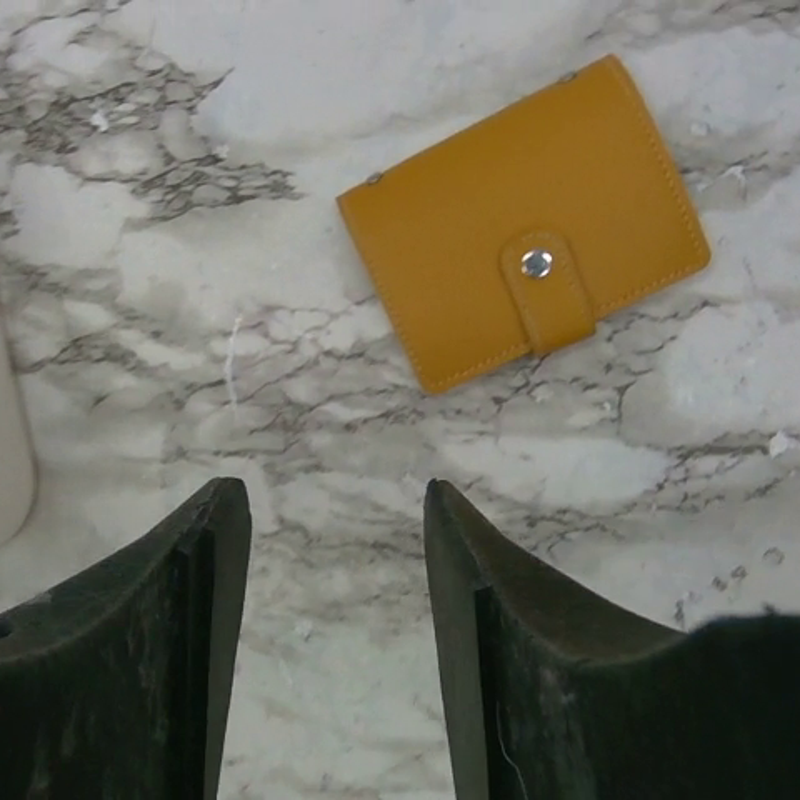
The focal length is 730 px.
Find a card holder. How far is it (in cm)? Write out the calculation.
Position in the image: (524, 219)
Edge pixels: (382, 303), (671, 159)
Size in the image = sqrt((671 - 382)**2 + (303 - 159)**2) = 323 px
True size ~ 10.3 cm
Distance = focal length * true size / size in the image = 730 * 10.3 / 323 = 23.3 cm
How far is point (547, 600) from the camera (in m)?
0.084
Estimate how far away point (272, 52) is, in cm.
27.4
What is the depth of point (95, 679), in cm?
6.2
